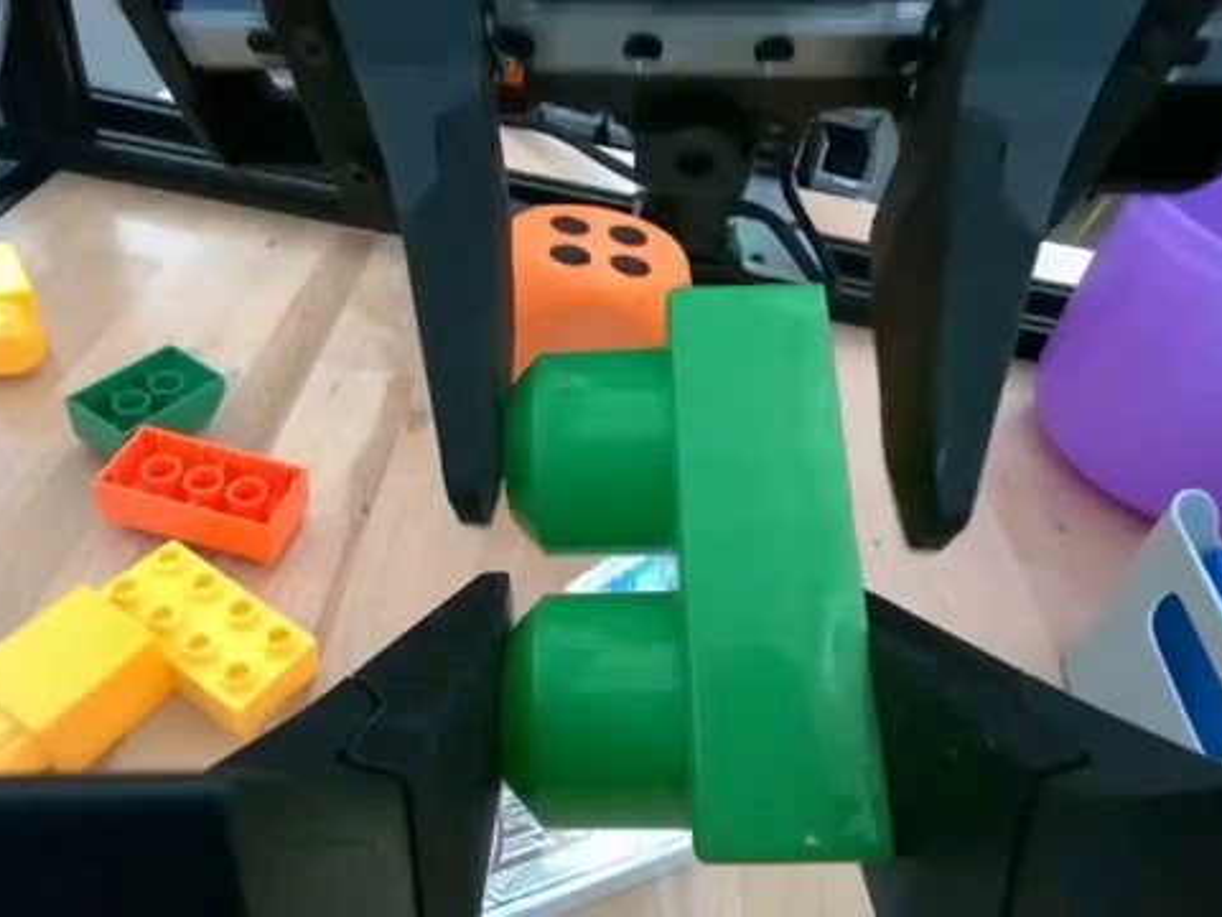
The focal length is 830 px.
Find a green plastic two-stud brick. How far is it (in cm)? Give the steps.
Pixel: (686, 699)
Edge pixels: (697, 289), (697, 854)
Size in pixels = 854 - 289 = 565 px
Physical size ~ 6.1 cm
Distance from the camera = focal length * physical size / size in pixels = 830 * 6.1 / 565 = 9.0 cm
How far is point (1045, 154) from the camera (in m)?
0.097
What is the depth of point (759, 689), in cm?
8.2
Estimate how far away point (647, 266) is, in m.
0.336
